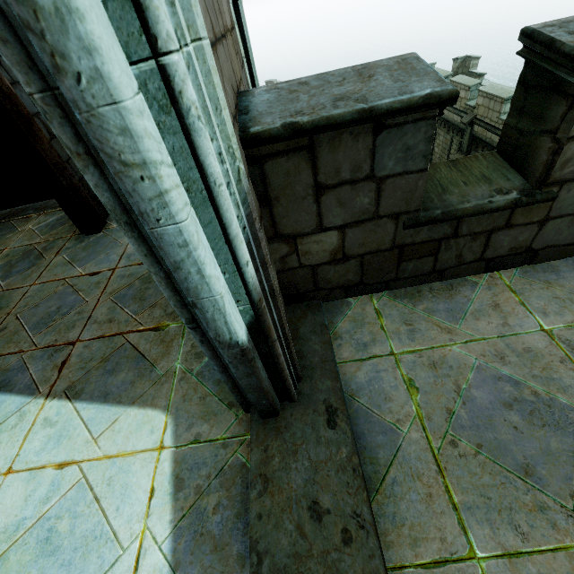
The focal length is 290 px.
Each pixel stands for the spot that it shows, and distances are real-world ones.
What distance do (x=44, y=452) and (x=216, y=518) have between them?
154 centimetres

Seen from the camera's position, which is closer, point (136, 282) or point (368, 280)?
point (368, 280)

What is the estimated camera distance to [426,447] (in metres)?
1.83

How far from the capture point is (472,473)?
1.70 m

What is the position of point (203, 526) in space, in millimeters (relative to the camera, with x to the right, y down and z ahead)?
(-508, 1448, 1739)

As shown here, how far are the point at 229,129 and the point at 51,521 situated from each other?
2651 mm

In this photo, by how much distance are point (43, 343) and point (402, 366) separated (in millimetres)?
3640

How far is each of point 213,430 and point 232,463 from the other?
0.93 feet

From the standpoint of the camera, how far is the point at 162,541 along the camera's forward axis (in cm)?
172

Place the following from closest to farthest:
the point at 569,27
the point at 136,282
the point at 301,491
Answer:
the point at 301,491
the point at 569,27
the point at 136,282

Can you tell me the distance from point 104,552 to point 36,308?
120 inches

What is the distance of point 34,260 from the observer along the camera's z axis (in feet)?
14.6

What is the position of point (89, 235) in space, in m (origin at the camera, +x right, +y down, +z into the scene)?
(-3.26, -0.85, 4.73)

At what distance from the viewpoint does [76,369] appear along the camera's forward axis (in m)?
2.77

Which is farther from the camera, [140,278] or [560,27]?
[140,278]

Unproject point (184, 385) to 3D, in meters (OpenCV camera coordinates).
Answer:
(-0.87, 0.84, 2.45)

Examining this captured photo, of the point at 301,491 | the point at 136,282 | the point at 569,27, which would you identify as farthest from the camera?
the point at 136,282

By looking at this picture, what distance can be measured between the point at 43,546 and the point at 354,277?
287cm

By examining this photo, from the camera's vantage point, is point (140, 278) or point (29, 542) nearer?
point (29, 542)

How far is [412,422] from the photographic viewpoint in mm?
1942

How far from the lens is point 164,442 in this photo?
2133 millimetres

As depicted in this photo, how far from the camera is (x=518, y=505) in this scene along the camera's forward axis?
1.57 m

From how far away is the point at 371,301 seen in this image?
2736 millimetres
